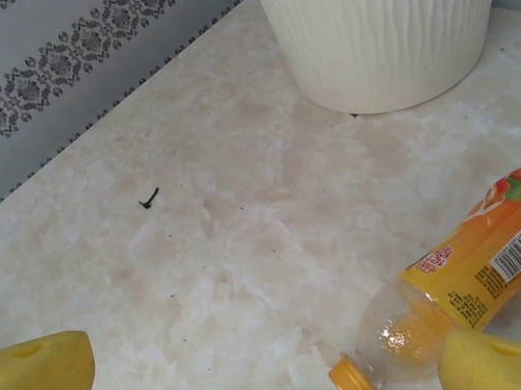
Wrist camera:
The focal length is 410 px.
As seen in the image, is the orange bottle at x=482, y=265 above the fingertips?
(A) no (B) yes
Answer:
B
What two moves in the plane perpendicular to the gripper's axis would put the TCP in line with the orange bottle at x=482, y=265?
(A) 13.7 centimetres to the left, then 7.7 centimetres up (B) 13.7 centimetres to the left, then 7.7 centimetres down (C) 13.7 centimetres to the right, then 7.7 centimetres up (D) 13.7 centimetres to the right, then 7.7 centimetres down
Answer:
D
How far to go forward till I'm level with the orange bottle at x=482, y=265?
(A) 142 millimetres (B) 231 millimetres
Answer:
A
